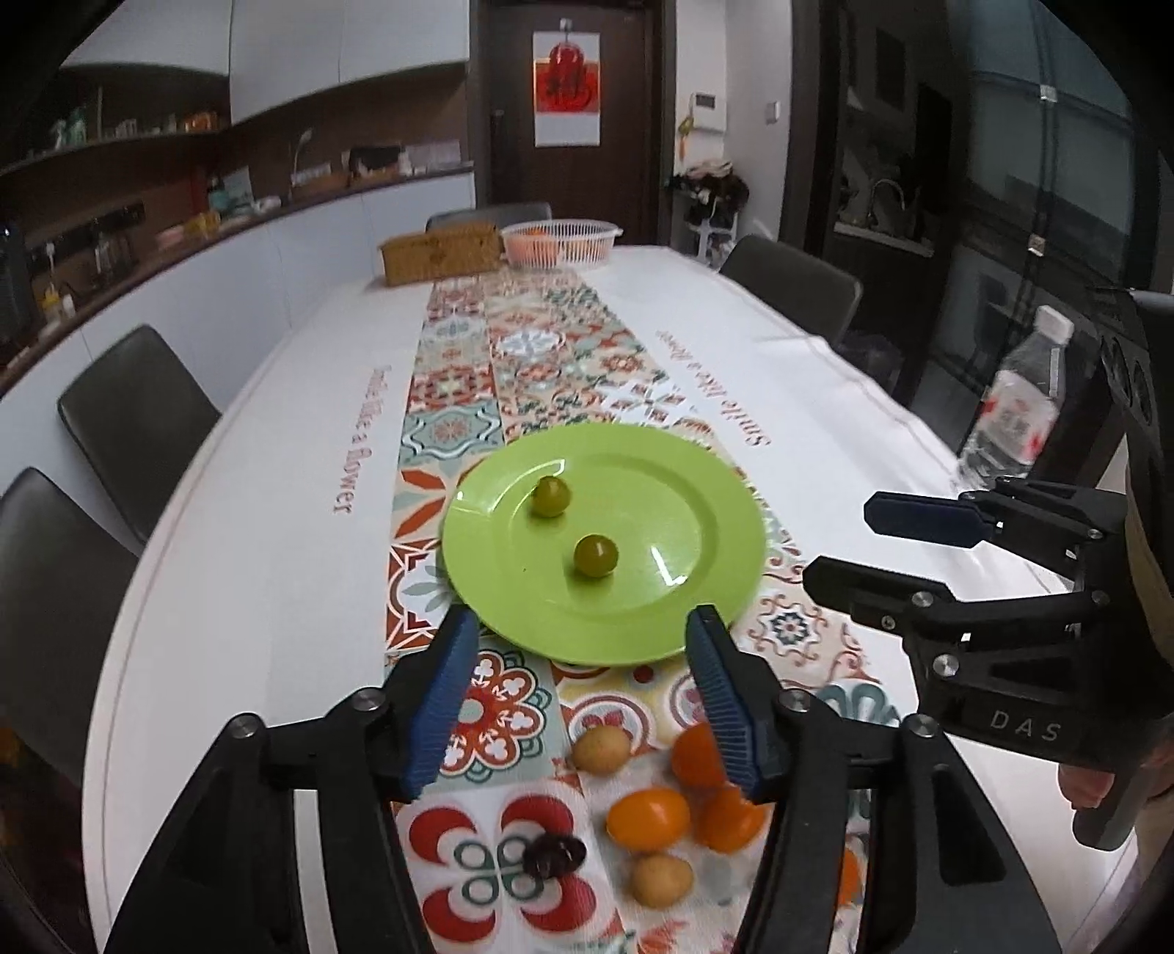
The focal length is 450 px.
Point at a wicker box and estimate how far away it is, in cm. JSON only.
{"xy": [462, 249], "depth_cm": 81.2}
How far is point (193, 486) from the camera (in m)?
0.365
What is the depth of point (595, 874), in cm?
15.6
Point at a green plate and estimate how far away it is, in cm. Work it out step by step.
Pixel: (687, 528)
Edge pixels: (442, 544), (764, 544)
Apparent size = 764 - 442 = 322 px
True size ≈ 21.2 cm
Distance = focal length * true size / apparent size = 450 * 21.2 / 322 = 29.6 cm
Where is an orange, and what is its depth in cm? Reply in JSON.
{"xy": [650, 820], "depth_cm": 15.7}
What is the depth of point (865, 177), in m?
1.771
